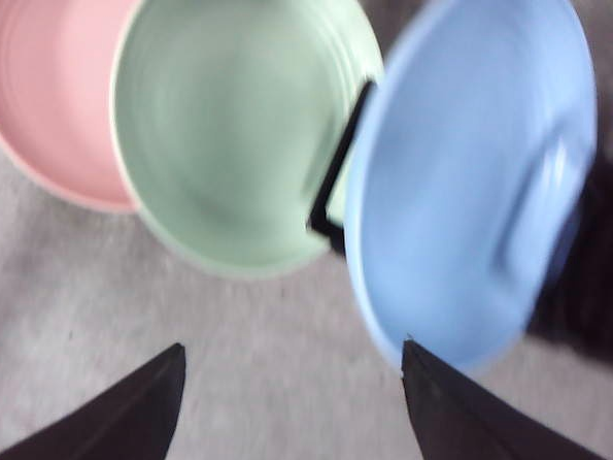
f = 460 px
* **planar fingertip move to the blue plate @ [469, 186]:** Right 10.0 cm; up 0.8 cm
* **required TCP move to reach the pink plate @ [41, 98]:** Left 18.5 cm; up 4.9 cm; forward 25.9 cm
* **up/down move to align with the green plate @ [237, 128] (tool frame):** Up 3.3 cm
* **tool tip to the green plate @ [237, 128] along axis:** 21.3 cm
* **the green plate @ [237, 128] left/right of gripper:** Left
